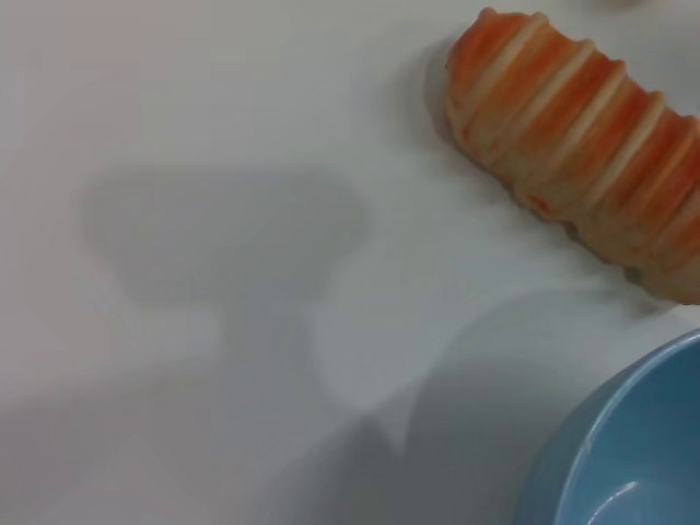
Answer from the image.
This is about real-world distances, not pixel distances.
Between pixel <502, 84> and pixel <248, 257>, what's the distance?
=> 4.3 inches
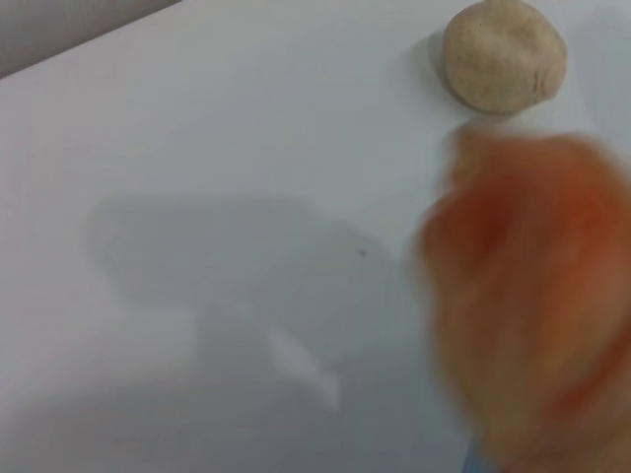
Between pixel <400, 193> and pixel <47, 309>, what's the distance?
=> 7.0 inches
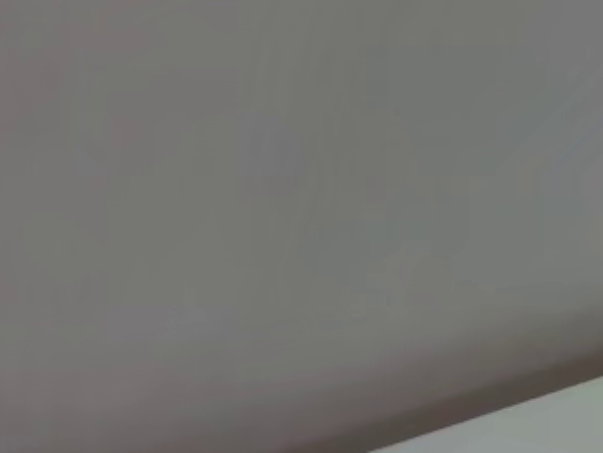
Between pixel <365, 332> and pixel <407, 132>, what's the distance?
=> 3.6 inches
